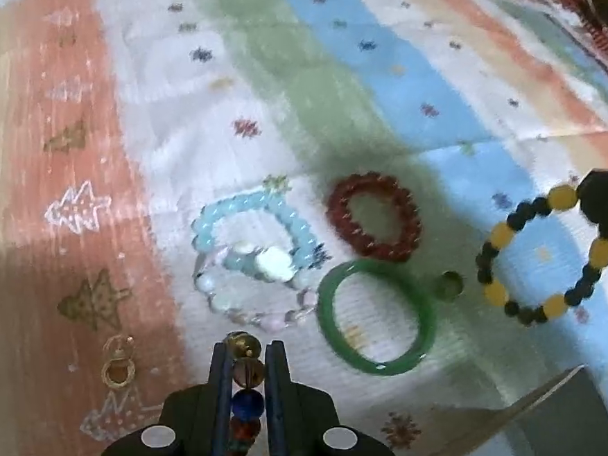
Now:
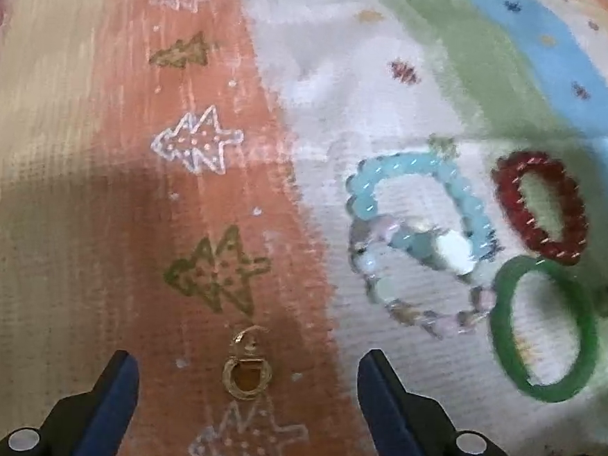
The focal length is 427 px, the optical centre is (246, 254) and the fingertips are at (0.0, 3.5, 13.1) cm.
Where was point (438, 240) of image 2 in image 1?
[258, 258]
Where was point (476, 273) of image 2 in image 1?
[298, 279]
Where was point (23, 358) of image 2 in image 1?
out of view
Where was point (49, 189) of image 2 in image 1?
out of view
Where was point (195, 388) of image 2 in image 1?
[83, 384]
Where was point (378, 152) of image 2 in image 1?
[218, 197]
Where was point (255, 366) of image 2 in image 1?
[123, 364]
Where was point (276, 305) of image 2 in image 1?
[137, 321]
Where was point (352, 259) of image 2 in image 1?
[195, 282]
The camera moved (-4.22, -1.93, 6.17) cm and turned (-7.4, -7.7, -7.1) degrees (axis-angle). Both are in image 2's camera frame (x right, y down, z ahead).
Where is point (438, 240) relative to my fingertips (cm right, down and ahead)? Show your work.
Same point in image 1: (258, 258)
Lens distortion: too large to triangulate
Estimated depth ≈ 17.0 cm
Right of the camera ≈ 8.2 cm
Down from the camera ≈ -0.6 cm
Offset = (right, down, depth) - fingertips = (8.2, -0.6, 17.0) - (0.0, 3.5, 13.1) = (8.2, -4.1, 3.9) cm
Between the fingers? no
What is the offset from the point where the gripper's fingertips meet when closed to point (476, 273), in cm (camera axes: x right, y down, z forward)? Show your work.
Same point in image 1: (298, 279)
Lens distortion: too large to triangulate
Estimated depth ≈ 18.1 cm
Right of the camera ≈ 10.9 cm
Down from the camera ≈ 0.9 cm
Offset = (right, down, depth) - fingertips = (10.9, 0.9, 18.1) - (0.0, 3.5, 13.1) = (10.9, -2.6, 5.0) cm
Between the fingers? no
